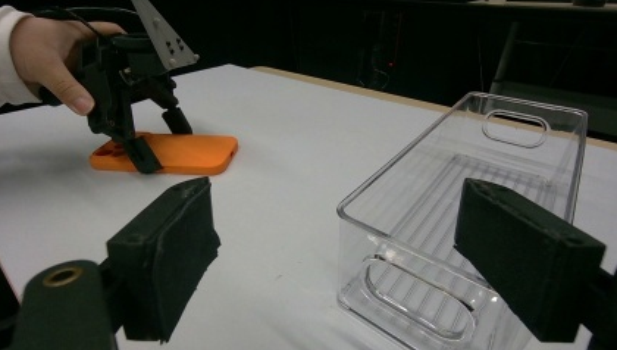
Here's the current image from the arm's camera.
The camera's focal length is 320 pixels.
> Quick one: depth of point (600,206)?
28.8 cm
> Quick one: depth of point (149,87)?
34.6 cm
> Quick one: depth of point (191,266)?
7.9 cm
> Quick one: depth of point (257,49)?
159.8 cm
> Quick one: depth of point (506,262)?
7.9 cm
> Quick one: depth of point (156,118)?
46.4 cm
